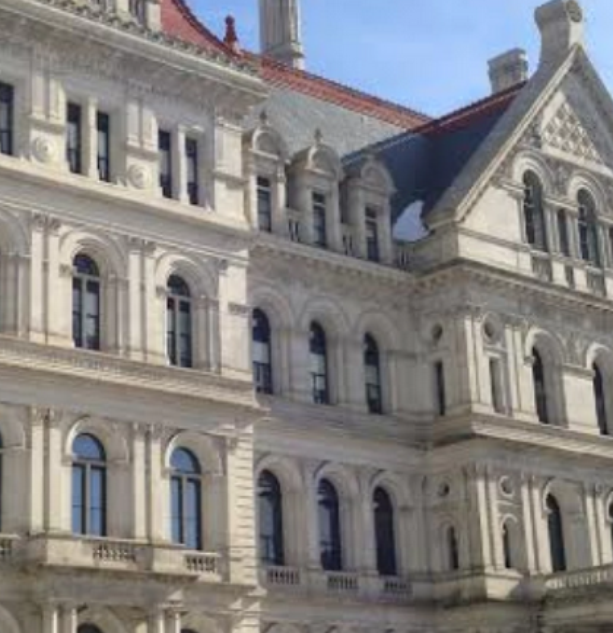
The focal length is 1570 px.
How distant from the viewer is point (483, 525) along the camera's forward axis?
41.9m

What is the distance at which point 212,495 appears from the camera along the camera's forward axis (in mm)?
36306

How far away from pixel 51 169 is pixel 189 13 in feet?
27.7

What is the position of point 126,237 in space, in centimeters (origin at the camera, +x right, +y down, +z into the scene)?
(-417, -184, 3622)

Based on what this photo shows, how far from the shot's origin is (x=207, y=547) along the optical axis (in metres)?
35.9

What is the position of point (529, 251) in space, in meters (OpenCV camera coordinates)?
(6.55, -1.91, 46.51)

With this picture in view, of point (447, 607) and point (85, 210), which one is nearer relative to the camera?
point (85, 210)

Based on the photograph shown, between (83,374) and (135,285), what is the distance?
288cm

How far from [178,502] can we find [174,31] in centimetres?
1210

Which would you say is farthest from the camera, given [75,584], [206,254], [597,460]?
[597,460]

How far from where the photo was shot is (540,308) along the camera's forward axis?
46.2 metres

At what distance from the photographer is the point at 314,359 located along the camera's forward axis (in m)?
42.2

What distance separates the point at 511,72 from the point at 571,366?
16258 millimetres

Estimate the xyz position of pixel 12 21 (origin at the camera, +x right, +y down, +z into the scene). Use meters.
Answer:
(-6.59, -6.62, 35.00)

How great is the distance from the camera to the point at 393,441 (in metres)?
42.5

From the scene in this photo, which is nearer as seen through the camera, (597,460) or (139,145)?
(139,145)

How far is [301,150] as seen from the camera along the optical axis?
143 feet

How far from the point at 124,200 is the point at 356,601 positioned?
1197 centimetres

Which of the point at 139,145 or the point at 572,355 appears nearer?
the point at 139,145

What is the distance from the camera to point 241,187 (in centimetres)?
3971

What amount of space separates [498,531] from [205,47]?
1500cm

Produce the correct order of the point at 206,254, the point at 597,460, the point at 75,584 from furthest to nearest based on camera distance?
the point at 597,460
the point at 206,254
the point at 75,584

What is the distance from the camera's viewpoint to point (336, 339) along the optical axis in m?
42.6
